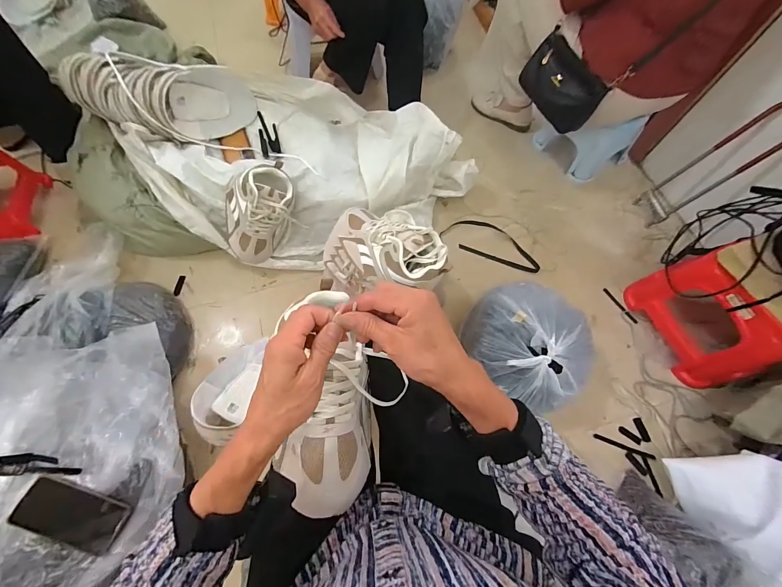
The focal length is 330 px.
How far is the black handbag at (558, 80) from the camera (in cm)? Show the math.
Endpoints: (535, 50), (589, 118)
Physical size ≈ 23.3 cm
Size in pixels = √((589 - 535)² + (118 - 50)²) = 87 px
Distance = focal length × physical size / size in pixels = 330 × 23.3 / 87 = 88.4 cm
